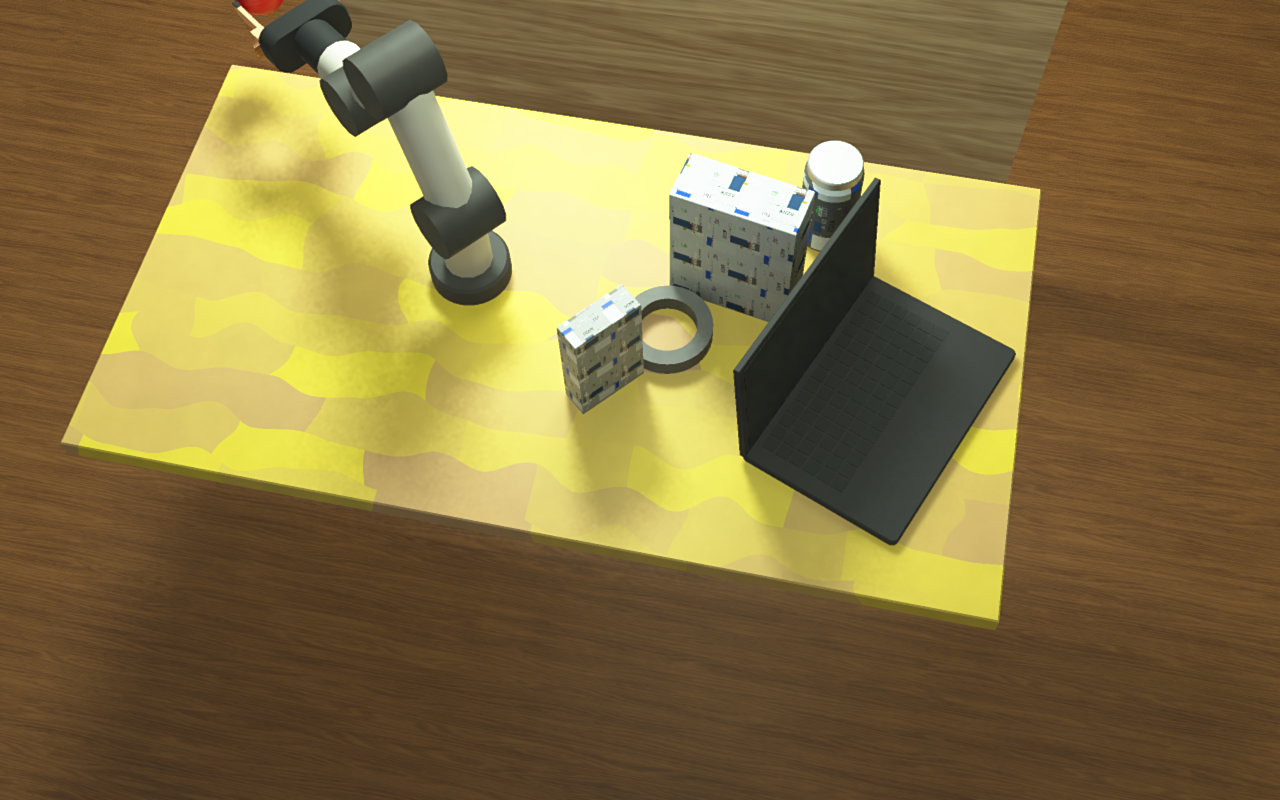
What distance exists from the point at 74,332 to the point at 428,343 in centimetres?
115.3

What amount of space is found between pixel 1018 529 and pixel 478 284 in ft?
3.638

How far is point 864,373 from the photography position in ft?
5.704

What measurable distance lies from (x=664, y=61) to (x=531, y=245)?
61.6cm

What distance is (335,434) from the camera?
172.9 cm

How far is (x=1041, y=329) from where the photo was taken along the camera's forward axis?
2589 mm

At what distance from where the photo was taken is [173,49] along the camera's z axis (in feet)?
9.702

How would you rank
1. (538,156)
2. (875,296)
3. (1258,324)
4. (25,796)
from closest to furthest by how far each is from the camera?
(875,296)
(538,156)
(25,796)
(1258,324)

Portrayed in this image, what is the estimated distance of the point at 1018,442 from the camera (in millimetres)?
2481

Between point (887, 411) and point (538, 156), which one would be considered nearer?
point (887, 411)

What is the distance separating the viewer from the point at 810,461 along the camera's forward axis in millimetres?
1683

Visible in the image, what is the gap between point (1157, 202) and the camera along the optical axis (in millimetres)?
2717

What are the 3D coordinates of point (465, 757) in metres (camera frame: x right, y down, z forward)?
(-0.276, 0.566, 2.239)

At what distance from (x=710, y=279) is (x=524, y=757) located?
0.901 meters

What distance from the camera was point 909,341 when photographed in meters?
1.759

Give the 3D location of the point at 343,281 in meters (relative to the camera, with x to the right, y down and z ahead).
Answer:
(-0.384, -0.154, 1.835)

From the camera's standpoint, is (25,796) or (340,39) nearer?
(340,39)
